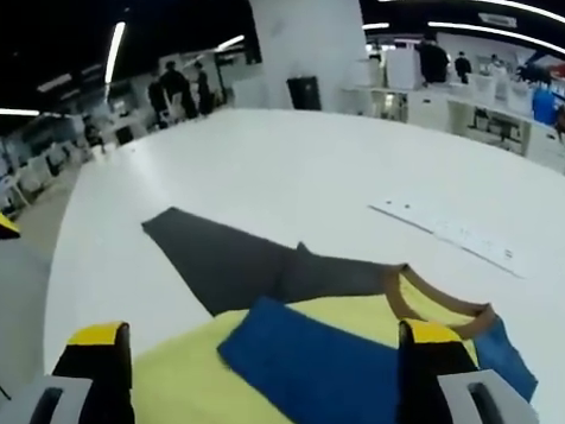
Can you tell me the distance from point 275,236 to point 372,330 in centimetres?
20.4

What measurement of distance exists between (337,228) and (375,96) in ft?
9.920

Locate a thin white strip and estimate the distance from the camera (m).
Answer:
(444, 234), 0.321 m

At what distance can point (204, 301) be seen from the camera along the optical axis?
0.925 ft

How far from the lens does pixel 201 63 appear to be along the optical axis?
162.79 inches

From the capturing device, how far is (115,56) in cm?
343.8

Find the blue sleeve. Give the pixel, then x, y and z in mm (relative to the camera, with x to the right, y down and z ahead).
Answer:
(329, 375), at (44, 143, 185)

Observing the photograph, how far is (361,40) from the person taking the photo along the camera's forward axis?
262.9 centimetres

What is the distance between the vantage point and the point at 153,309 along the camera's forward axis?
27.3 cm

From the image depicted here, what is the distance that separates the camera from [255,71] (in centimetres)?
349.3

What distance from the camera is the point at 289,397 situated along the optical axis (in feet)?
0.565

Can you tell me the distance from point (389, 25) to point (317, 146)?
219.31 inches

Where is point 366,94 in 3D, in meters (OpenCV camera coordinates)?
(1.063, -1.460, 2.783)

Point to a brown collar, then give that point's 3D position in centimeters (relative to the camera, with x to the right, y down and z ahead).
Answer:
[437, 299], at (17.4, 9.6, 22.9)

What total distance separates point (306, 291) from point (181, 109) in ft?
16.437

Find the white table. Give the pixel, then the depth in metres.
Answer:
(281, 162), 0.643 metres

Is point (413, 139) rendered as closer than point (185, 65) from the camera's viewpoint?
Yes

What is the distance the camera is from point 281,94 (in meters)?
2.015

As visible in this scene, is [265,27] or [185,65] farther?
[185,65]

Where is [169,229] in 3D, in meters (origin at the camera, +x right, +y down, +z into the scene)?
(-0.209, 0.033, 0.432)

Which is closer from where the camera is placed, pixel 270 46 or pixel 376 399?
pixel 376 399
